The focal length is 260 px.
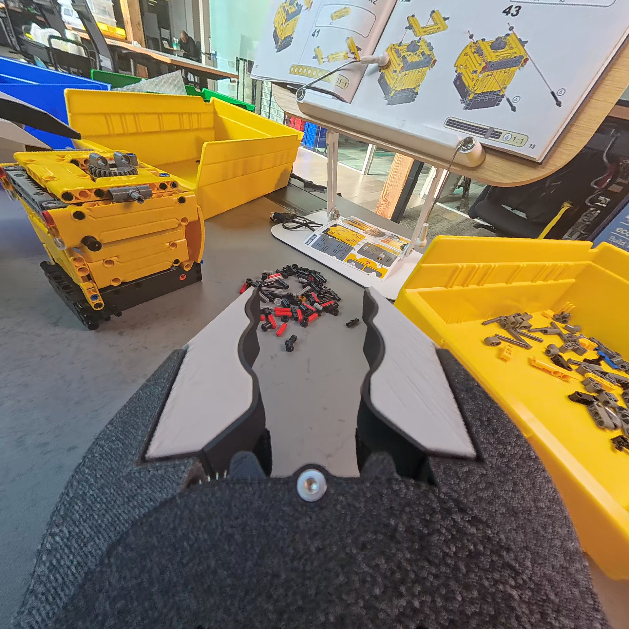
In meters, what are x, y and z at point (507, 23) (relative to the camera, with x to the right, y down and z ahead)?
(0.159, -0.240, 0.218)

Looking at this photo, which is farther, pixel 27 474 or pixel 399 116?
pixel 399 116

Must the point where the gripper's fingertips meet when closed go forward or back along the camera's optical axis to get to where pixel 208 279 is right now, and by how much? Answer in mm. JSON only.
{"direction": "forward", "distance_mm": 129}

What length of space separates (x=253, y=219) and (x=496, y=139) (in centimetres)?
31.5

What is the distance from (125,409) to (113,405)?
5.14 inches

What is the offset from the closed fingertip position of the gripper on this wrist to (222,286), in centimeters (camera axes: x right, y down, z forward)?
(-9.7, -1.5, 12.6)

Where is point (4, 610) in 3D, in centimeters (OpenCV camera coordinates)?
(-12.2, 11.7, 10.4)

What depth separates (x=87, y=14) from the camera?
84.56 inches

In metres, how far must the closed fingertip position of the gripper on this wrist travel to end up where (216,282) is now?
0.168

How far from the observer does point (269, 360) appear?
0.220 m

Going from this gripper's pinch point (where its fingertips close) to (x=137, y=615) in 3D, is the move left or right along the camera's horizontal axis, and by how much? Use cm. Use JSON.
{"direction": "left", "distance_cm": 2.5}

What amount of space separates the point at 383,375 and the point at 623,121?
1704 mm

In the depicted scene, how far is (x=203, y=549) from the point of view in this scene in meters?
0.043

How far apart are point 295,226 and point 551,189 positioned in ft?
6.796

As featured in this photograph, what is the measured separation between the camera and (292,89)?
319mm

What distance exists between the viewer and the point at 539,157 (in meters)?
0.213

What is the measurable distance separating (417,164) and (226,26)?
5147 mm

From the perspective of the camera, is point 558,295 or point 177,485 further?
point 558,295

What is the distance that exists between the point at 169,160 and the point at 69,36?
7.245 feet

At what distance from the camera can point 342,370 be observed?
22.7cm

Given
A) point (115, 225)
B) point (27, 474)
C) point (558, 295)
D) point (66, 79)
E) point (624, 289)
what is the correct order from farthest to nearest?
point (66, 79)
point (558, 295)
point (624, 289)
point (115, 225)
point (27, 474)

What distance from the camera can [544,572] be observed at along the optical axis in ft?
0.144

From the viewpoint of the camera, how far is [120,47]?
8.363 ft

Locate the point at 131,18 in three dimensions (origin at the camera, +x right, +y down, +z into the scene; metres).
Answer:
(-2.448, -3.955, 3.530)

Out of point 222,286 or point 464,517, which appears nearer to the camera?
point 464,517

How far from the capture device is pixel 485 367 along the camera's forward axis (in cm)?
18.8

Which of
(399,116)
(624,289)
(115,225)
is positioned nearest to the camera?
(115,225)
